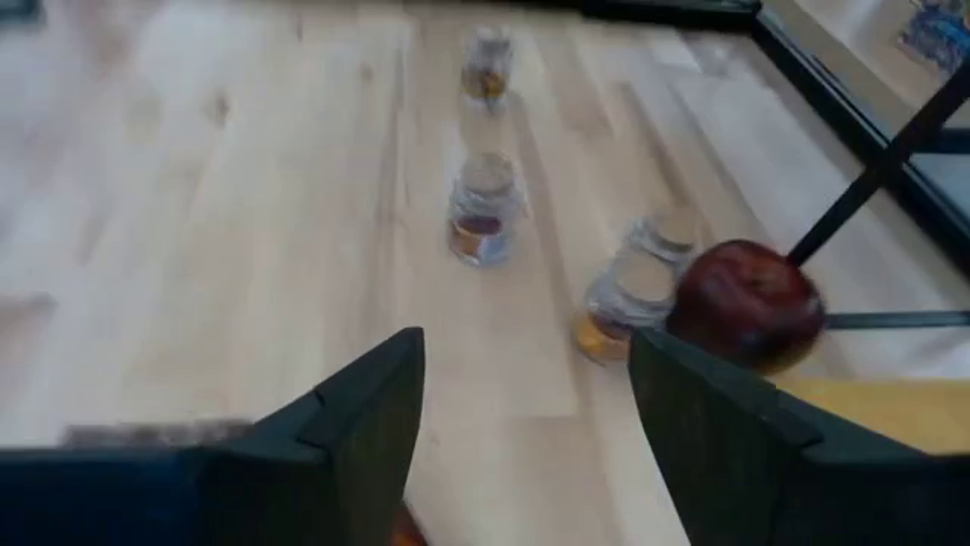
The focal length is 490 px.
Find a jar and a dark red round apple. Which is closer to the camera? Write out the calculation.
Jar: at (487, 196), depth ≈ 27.4 cm
Dark red round apple: at (749, 308), depth ≈ 22.3 cm
Depths: 22.3 < 27.4
Closer: dark red round apple
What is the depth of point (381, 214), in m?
0.320
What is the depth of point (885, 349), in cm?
30.5
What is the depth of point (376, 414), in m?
0.073
